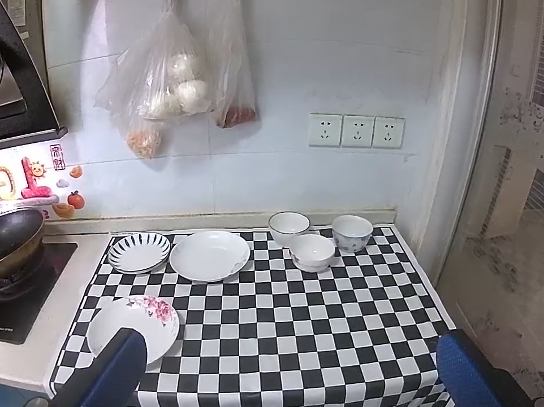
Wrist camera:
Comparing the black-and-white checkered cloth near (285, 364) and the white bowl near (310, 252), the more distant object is the white bowl.
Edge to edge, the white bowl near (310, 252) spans 0.094 m.
